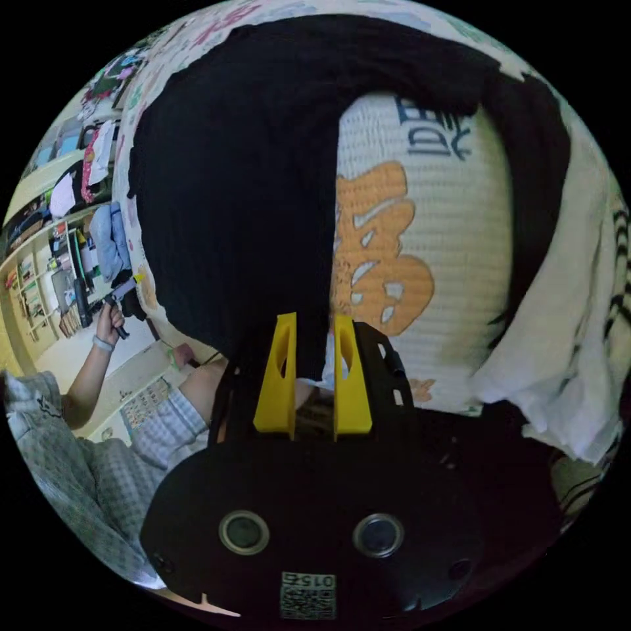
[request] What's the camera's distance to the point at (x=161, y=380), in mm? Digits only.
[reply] 1403
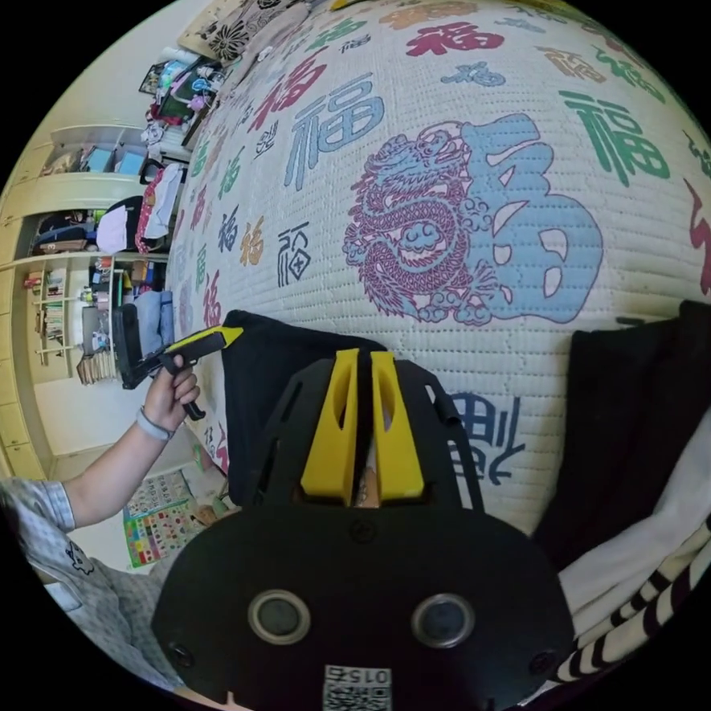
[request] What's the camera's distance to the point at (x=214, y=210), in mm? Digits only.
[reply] 315
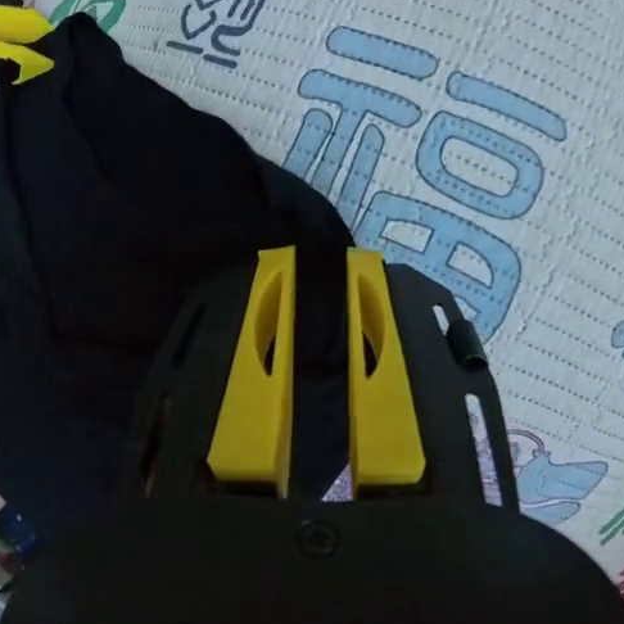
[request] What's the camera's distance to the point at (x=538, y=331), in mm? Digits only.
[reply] 138
